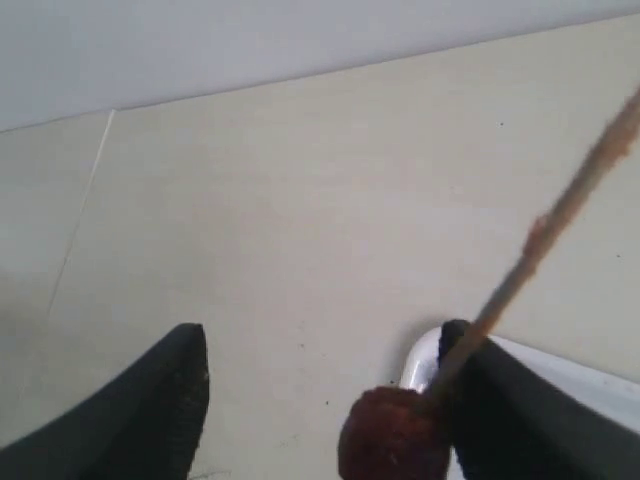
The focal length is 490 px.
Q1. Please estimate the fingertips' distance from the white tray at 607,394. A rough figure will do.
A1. About 18 centimetres

